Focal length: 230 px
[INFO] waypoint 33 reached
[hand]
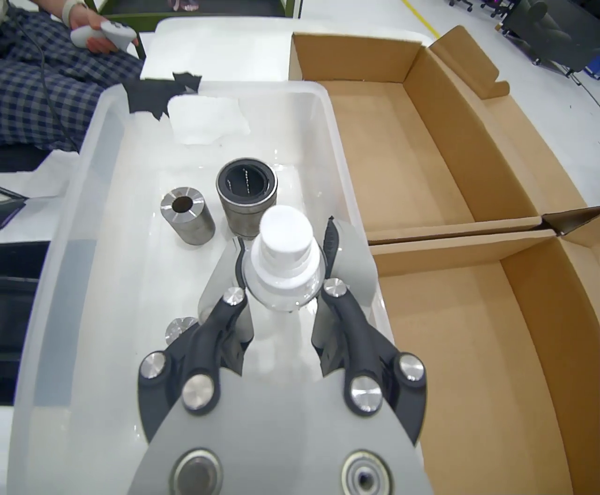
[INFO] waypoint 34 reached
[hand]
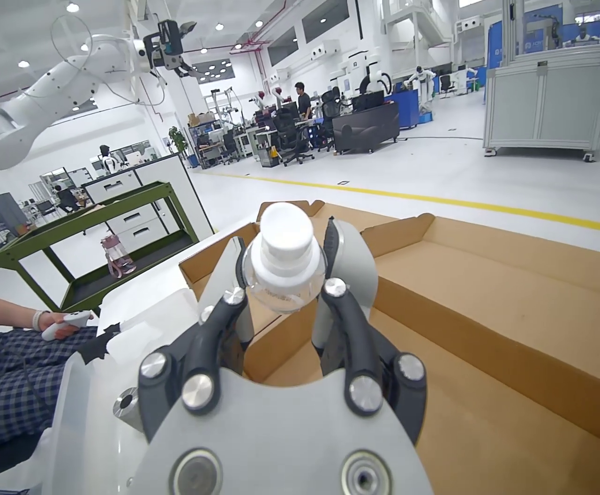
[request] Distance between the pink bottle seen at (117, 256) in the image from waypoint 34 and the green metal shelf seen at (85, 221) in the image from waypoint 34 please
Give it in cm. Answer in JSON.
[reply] {"value_cm": 33.5}
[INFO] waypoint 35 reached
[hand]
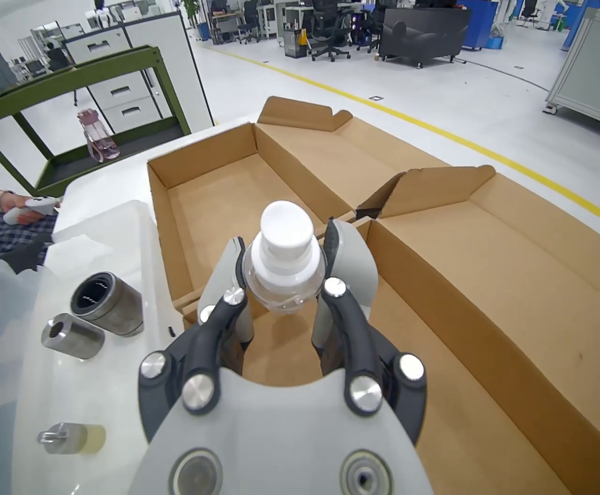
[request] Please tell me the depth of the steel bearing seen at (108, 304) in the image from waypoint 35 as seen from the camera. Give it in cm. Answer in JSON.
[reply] {"value_cm": 22.1}
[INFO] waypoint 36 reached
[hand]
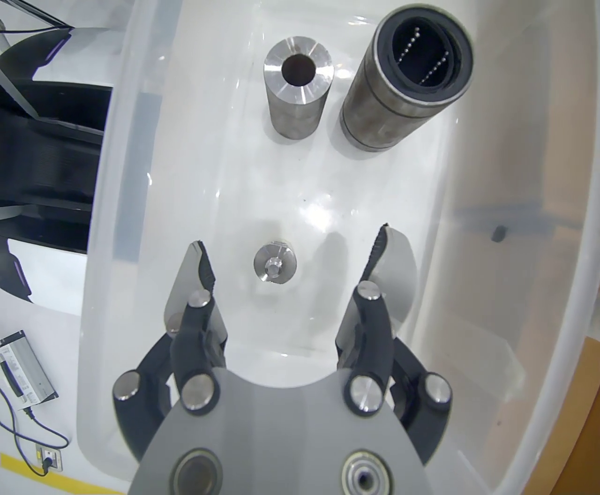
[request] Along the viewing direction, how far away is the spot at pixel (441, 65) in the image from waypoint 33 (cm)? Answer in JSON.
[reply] {"value_cm": 30.7}
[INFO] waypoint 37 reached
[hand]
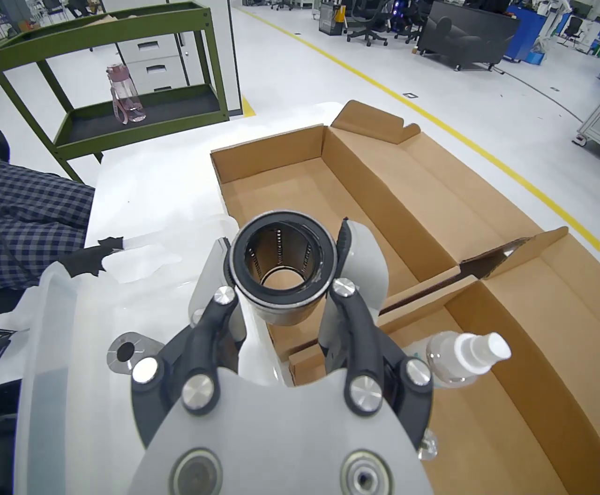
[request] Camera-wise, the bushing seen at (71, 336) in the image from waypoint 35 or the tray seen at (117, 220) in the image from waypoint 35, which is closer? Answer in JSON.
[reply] {"value": "bushing"}
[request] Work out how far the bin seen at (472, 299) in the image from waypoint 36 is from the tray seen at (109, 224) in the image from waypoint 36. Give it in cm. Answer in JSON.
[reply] {"value_cm": 18.8}
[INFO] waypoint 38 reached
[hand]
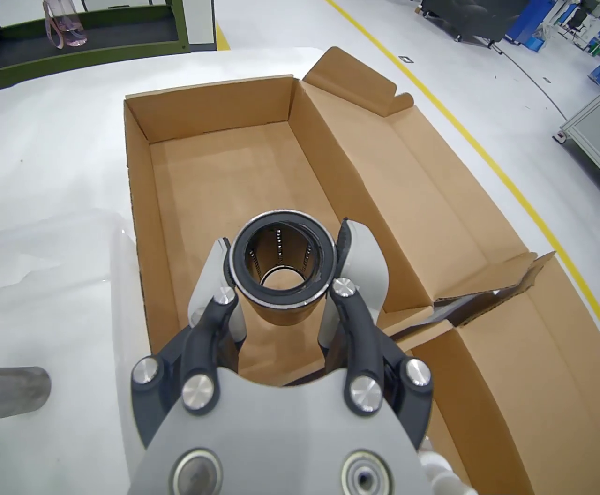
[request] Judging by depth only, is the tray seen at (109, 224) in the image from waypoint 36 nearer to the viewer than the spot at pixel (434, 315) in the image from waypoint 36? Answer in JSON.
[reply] {"value": true}
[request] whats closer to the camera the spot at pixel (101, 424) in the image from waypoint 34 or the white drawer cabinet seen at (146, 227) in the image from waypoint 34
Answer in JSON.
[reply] {"value": "spot at pixel (101, 424) in the image from waypoint 34"}
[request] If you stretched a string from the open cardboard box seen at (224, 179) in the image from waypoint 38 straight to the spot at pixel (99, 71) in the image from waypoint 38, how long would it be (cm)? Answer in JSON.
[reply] {"value_cm": 33.0}
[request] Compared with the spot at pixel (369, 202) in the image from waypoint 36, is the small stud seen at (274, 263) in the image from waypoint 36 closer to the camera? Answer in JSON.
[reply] {"value": true}
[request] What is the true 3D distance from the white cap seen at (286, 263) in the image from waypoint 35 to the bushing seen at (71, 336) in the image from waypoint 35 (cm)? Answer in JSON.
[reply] {"value_cm": 28.8}
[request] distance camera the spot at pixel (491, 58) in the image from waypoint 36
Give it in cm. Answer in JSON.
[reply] {"value_cm": 13.7}
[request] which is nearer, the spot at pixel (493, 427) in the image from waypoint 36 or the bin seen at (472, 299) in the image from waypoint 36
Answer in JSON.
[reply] {"value": "spot at pixel (493, 427) in the image from waypoint 36"}
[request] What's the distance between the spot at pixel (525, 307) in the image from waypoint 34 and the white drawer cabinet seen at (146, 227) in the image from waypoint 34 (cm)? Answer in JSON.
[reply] {"value_cm": 226.2}
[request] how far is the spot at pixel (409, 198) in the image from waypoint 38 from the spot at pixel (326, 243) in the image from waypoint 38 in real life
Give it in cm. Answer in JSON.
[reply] {"value_cm": 20.2}
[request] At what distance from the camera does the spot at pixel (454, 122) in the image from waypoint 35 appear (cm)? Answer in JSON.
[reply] {"value_cm": 174.7}
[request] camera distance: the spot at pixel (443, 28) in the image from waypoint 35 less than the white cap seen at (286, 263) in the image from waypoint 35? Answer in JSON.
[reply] {"value": false}
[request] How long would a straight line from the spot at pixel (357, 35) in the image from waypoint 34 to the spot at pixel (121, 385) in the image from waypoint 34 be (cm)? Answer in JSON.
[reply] {"value_cm": 783.3}
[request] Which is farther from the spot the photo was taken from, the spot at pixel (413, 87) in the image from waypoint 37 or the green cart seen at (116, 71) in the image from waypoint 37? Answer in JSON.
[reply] {"value": "spot at pixel (413, 87) in the image from waypoint 37"}
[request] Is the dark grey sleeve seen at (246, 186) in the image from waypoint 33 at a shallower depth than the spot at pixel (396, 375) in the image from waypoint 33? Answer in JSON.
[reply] {"value": false}
